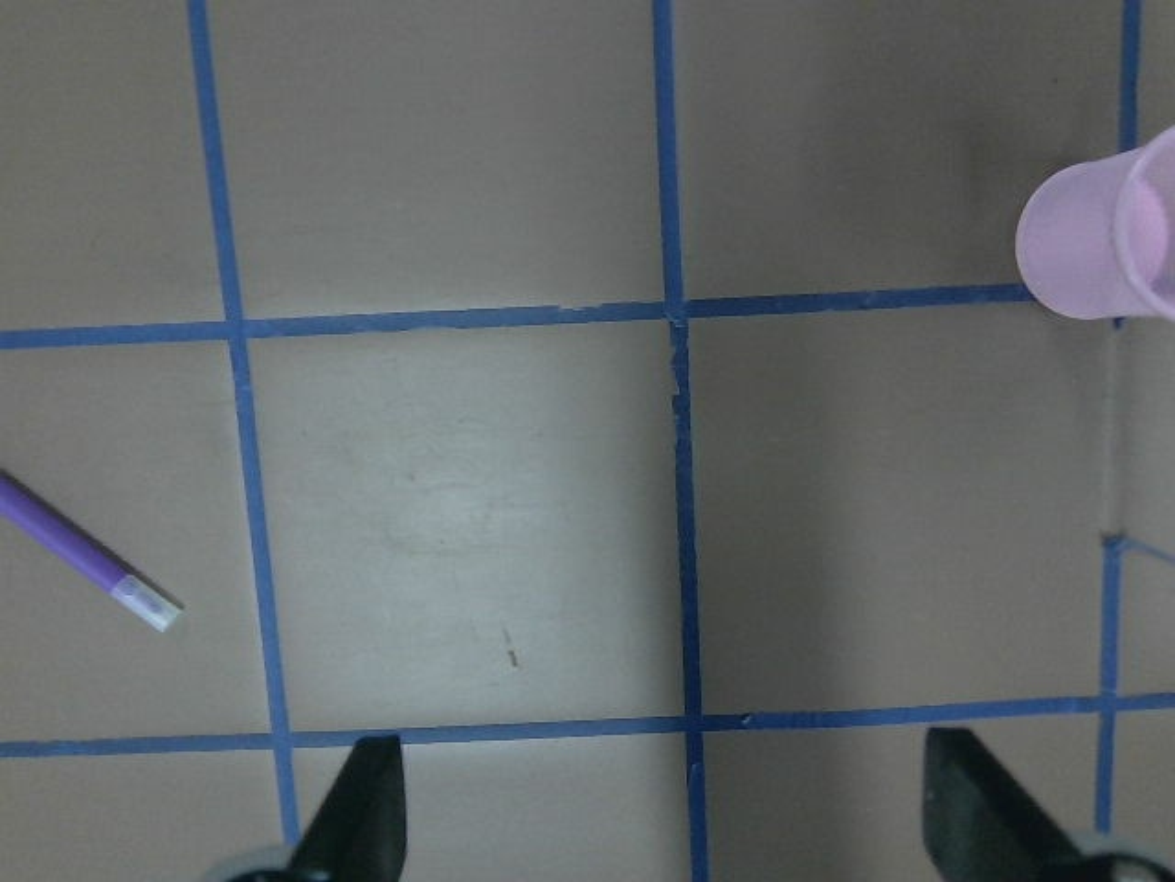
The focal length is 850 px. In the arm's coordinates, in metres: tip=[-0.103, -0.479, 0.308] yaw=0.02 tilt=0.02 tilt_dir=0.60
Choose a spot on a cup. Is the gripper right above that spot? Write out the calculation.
Cup: pixel (1095, 248)
Spot straight below the gripper: (610, 488)
Offset right in the picture ≈ 0.216 m
Offset up in the picture ≈ 0.118 m
Picture right, in the arm's axes = (cos(yaw), sin(yaw)) = (cos(0.02), sin(0.02)) = (1.000, 0.020)
Picture up, in the arm's axes = (-sin(yaw), cos(yaw)) = (-0.020, 1.000)
Move = offset right × picture right + offset up × picture up = 0.216 × (1.000, 0.020) + 0.118 × (-0.020, 1.000) = (0.214, 0.122) m
Target = tip + move = (-0.103, -0.479) + (0.214, 0.122) = (0.111, -0.357) m
Length of the move = √(0.214² + 0.122²) = 0.246 m
Lined up (within 0.02 m)? 0.246 ≥ 0.02, so no
